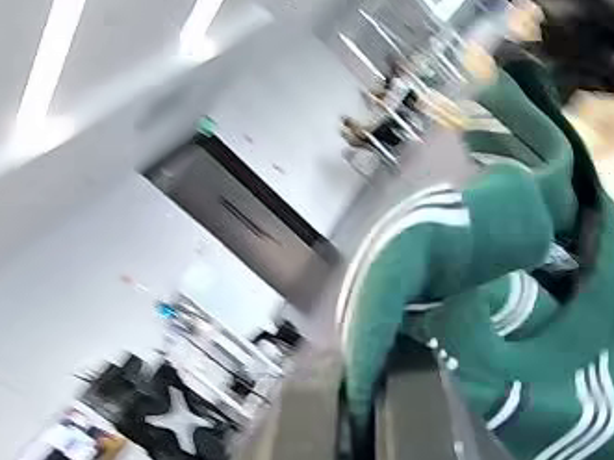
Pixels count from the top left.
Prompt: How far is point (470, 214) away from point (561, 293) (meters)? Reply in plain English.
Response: Roughly 0.044m in a straight line.

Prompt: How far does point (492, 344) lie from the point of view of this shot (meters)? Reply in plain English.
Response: Its depth is about 0.105m.

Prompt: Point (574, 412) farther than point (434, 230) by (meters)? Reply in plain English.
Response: The gap is 0.025m.

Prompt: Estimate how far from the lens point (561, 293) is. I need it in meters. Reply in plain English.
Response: Around 0.117m.

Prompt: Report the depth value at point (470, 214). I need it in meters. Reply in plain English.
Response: Around 0.089m.

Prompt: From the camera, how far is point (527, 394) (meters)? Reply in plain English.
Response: Maybe 0.108m.

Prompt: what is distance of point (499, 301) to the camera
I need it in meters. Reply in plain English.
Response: The camera is 0.106m from point (499, 301).

